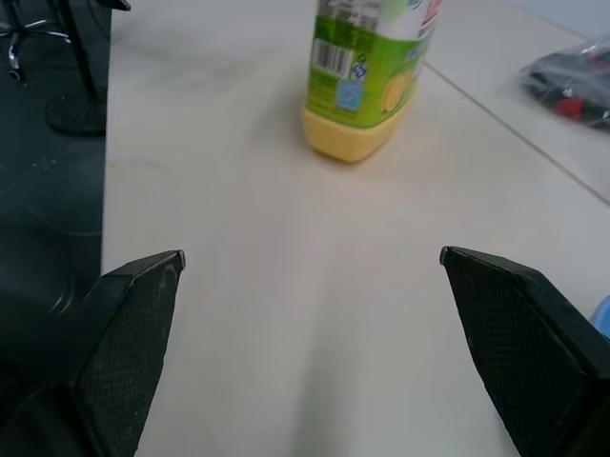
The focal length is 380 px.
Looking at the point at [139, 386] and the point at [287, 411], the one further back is the point at [287, 411].
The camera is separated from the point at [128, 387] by 0.067 meters.
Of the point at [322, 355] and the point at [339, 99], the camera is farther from the point at [339, 99].
